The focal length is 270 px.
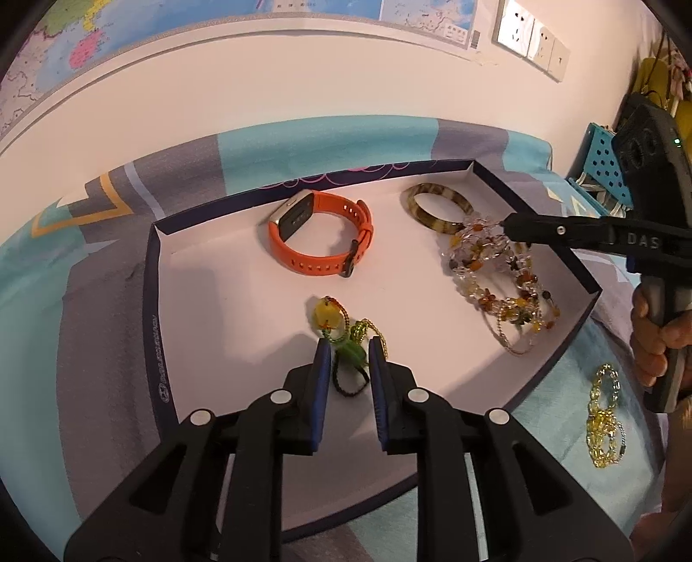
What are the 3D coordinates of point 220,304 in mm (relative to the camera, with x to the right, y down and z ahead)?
(-74, 15, 142)

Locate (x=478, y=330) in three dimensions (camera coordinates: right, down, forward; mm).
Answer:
(81, 33, 150)

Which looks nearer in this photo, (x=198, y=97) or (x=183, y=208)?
(x=198, y=97)

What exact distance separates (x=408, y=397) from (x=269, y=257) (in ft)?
0.408

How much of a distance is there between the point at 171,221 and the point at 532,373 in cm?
25.6

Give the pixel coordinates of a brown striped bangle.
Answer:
(432, 225)

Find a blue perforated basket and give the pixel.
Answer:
(606, 159)

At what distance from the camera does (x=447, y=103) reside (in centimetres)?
27.5

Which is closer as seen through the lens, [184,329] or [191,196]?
[184,329]

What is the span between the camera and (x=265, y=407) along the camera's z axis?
0.235ft

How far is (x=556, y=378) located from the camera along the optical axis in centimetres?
13.2

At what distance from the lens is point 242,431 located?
61 millimetres

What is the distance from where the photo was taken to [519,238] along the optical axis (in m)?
0.148

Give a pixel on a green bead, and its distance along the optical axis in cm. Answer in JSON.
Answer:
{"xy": [352, 354], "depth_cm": 12.6}

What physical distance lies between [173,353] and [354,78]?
27.9 centimetres

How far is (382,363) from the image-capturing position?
97 millimetres

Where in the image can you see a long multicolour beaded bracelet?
[475, 259]

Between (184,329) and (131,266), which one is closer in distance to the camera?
(184,329)

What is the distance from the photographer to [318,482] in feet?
0.303

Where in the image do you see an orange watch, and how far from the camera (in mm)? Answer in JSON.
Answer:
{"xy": [320, 235], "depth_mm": 182}

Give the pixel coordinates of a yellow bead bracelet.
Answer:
(603, 415)

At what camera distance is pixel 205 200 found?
0.219 meters

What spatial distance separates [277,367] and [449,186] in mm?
227
